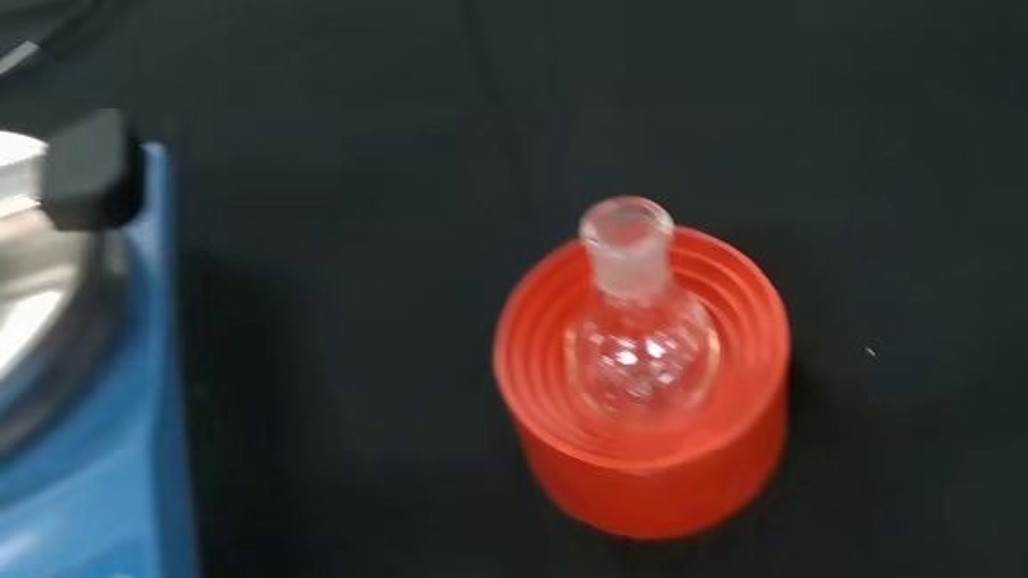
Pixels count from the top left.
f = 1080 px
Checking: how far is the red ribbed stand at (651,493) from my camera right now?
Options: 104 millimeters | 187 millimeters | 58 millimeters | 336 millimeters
336 millimeters
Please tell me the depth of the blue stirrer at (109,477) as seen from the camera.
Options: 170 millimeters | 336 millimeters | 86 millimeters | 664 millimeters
336 millimeters
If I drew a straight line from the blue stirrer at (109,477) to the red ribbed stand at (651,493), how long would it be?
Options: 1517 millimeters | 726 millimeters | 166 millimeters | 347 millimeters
166 millimeters
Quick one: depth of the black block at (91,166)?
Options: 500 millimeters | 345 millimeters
345 millimeters
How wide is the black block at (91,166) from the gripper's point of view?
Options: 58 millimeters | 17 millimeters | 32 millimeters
32 millimeters
